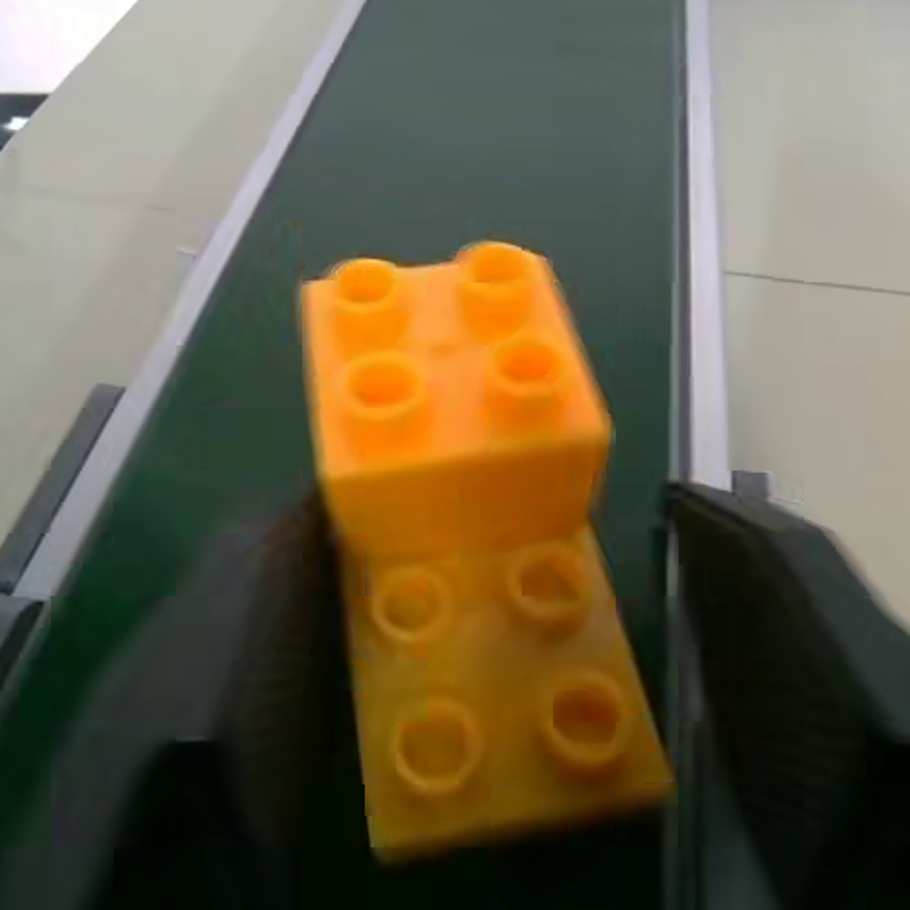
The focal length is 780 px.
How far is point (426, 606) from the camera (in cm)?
9.2
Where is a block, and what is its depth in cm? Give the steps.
Position in the image: (467, 538)
Edges: (312, 418), (592, 382)
Size in the image = √((592 − 312)² + (418 − 382)²) = 282 px
True size ≈ 3.2 cm
Distance from the camera = focal length × true size / size in the image = 780 × 3.2 / 282 = 8.9 cm
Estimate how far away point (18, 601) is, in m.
0.097
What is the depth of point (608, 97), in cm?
17.3
